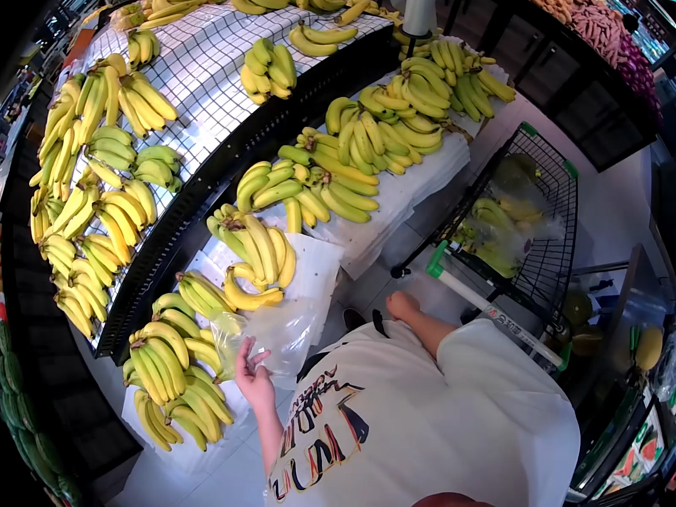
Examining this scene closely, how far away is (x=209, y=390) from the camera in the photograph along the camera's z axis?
681 mm

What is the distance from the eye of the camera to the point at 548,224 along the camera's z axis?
0.72m

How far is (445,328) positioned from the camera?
573 millimetres

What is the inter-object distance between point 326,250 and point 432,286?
101.5cm

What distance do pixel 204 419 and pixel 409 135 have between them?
1176 mm

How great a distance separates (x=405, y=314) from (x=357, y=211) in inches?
12.54

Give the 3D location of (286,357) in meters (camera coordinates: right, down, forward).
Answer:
(-0.131, 0.254, 0.597)

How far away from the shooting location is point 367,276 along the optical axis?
1.50 m

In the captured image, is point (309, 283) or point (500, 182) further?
point (500, 182)

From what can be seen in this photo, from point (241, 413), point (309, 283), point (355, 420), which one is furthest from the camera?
point (241, 413)

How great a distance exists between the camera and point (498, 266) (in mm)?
958

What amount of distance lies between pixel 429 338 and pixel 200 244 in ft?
2.47

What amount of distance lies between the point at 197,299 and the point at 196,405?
0.37m

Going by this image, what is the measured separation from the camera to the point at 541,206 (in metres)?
0.92

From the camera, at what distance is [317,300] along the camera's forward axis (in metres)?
0.67

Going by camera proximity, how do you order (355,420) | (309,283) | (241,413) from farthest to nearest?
(241,413) > (309,283) > (355,420)

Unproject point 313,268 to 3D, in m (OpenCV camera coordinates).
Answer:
(-0.061, 0.037, 0.649)

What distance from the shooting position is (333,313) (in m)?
1.49

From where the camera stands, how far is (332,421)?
268 millimetres

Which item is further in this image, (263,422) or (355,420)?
(263,422)

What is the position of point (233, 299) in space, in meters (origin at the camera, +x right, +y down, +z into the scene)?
(-0.314, 0.136, 0.724)

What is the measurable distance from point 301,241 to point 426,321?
1.224ft

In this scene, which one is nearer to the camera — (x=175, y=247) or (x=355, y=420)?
(x=355, y=420)
